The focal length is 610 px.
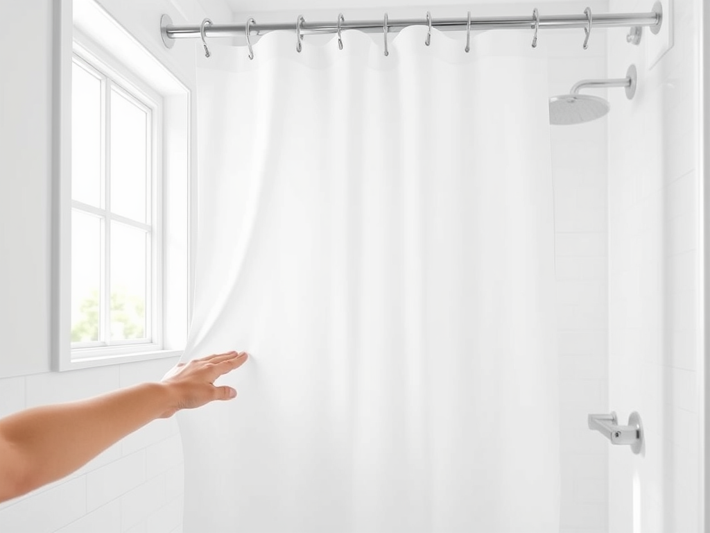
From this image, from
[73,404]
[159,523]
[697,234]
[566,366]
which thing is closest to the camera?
[73,404]

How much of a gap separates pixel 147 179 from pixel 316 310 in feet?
3.16

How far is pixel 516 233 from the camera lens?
1.33 m

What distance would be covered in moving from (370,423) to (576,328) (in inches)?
54.1

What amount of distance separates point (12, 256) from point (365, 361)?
72 centimetres

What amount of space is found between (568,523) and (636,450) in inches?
32.4

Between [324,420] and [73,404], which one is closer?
[73,404]

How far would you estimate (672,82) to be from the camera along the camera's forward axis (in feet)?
4.66

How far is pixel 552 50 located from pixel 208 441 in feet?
6.68

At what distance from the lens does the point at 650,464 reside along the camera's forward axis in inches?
62.6

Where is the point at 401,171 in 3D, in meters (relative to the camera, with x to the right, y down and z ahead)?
(0.10, -0.21, 1.37)

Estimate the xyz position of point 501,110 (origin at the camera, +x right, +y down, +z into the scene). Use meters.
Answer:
(0.32, -0.34, 1.35)

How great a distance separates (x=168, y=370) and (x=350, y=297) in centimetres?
80

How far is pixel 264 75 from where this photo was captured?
1396mm

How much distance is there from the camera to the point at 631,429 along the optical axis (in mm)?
1663

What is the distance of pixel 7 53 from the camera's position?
1109mm

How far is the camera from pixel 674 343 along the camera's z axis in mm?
1430

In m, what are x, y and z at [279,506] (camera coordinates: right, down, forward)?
(-0.17, 0.53, 1.36)

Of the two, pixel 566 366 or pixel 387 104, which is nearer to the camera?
pixel 387 104

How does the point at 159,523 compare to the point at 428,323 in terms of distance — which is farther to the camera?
the point at 159,523

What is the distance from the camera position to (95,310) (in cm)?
178

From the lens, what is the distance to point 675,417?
4.62ft

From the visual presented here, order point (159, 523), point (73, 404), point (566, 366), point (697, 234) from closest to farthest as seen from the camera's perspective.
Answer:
point (73, 404) < point (697, 234) < point (159, 523) < point (566, 366)
